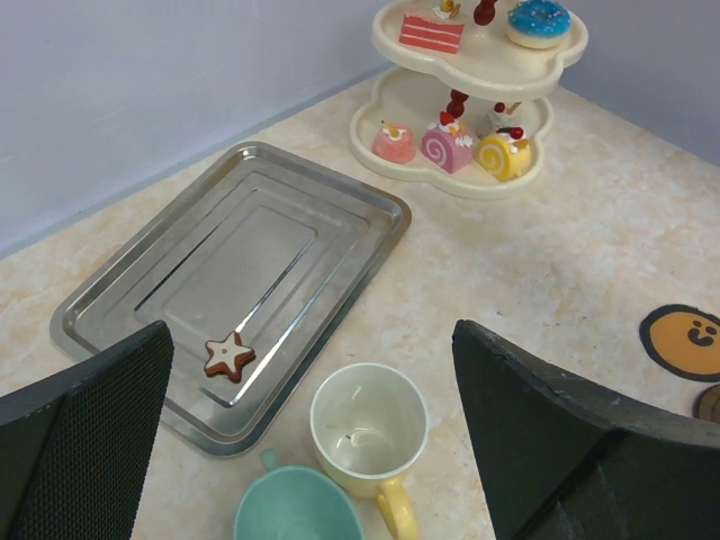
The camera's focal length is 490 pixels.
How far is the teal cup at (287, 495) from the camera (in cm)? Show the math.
Physical size ≈ 7.4 cm
Edge pixels: (243, 495), (348, 495)
Size in the image = 348 − 243 = 105 px
Distance from the camera = focal length × physical size / size in the image = 490 × 7.4 / 105 = 34.5 cm
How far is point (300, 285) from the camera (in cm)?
51.9
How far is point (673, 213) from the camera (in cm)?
55.8
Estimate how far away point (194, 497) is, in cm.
39.7
